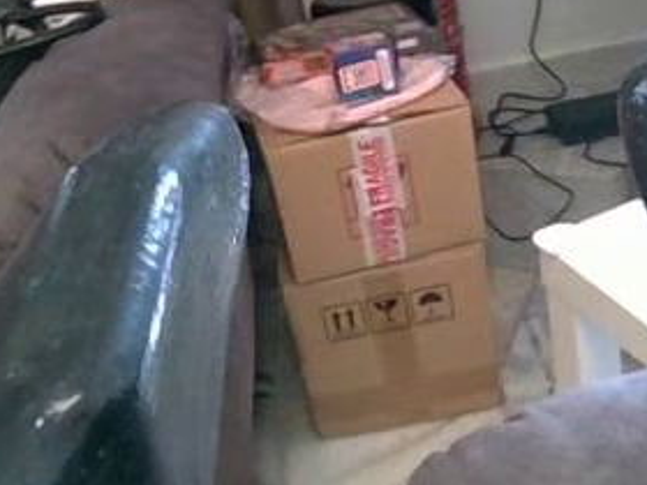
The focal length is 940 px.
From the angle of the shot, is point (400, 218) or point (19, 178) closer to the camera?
point (19, 178)

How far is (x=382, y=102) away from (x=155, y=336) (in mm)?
917

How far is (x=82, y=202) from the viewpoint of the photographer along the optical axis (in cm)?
7.2

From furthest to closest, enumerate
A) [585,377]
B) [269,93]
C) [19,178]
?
[269,93] → [585,377] → [19,178]

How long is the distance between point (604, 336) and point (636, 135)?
0.799 metres

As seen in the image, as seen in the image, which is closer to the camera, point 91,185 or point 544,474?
point 91,185

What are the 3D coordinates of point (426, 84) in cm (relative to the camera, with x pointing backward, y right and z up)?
(-97.9, 10.9, 16.8)

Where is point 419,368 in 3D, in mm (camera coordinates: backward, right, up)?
(-1101, 112, -146)

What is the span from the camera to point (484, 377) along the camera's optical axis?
3.667 feet

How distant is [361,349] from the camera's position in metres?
1.082

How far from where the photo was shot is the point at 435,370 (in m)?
1.105

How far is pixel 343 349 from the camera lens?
42.51 inches

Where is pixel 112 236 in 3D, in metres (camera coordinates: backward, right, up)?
(-0.068, -0.015, 0.000)

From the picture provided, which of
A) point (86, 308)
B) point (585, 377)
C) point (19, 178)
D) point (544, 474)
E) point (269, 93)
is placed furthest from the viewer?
point (269, 93)

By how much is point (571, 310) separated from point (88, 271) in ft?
2.686

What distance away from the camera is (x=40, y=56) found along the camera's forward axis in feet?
3.048

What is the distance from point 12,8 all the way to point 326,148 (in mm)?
401

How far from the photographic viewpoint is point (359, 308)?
105.3cm

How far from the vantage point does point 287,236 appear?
1.001 meters

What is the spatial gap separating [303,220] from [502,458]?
63.3 cm

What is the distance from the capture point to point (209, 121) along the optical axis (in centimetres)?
8.9

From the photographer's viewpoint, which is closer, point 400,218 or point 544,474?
point 544,474

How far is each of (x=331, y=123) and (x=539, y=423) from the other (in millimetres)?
606
